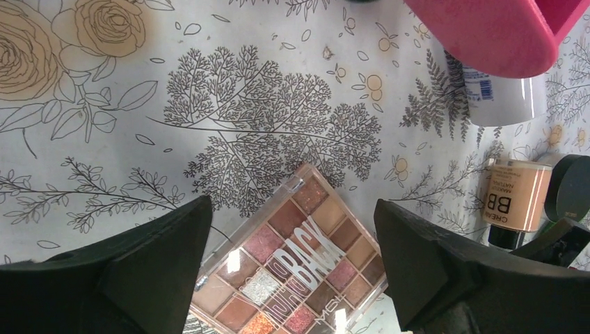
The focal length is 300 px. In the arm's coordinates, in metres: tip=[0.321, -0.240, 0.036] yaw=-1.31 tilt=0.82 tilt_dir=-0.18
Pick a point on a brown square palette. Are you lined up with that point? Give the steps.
Brown square palette: pixel (291, 281)
Where the gripper would land if it went straight down: (273, 196)
Offset right in the image ~ 0.012 m
Offset up in the image ~ -0.056 m
Image right, in the arm's axes = (cos(yaw), sin(yaw)) = (cos(-1.31), sin(-1.31)) = (0.258, -0.966)
Image up, in the arm's axes = (-sin(yaw), cos(yaw)) = (0.966, 0.258)
Move = offset right * image right + offset up * image up = 0.012 * (0.258, -0.966) + (-0.056) * (0.966, 0.258) = (-0.051, -0.026) m
Target = tip + move = (0.321, -0.240) + (-0.051, -0.026) = (0.270, -0.266) m
Distance to move = sqrt((-0.051)**2 + (-0.026)**2) = 0.057 m
Lined up (within 0.02 m)? 0.057 >= 0.02, so no
